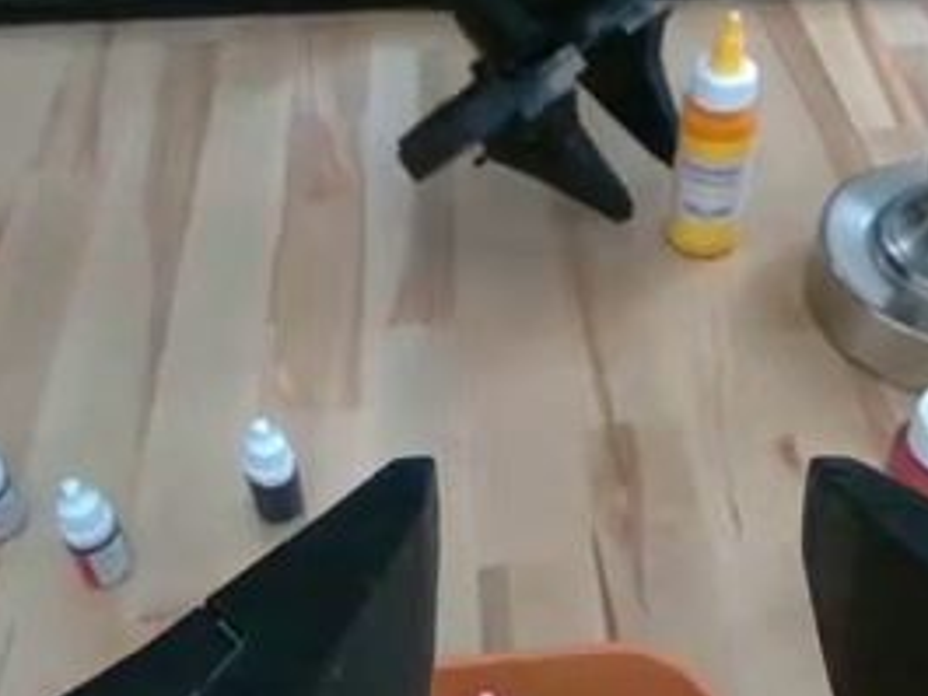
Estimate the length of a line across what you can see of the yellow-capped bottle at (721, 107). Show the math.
Real span ≈ 11.6 cm
Edges: (698, 257), (737, 11)
Span in the image = √((737 - 698)² + (257 - 11)²) = 249 px
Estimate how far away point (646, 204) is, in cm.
57.4
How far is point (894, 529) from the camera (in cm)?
9.1
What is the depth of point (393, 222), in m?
0.56
